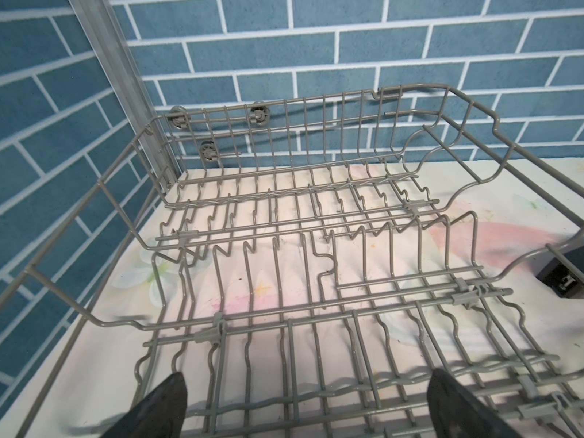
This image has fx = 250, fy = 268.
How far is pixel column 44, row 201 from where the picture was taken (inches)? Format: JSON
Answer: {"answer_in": 11.3}
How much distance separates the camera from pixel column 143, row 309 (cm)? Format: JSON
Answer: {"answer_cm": 24.9}
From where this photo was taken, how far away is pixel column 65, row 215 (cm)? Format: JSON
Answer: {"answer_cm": 30.9}
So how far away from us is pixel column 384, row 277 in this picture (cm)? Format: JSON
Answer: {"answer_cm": 24.5}
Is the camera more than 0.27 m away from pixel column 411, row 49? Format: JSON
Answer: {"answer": true}
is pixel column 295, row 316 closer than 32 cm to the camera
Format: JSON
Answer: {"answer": true}
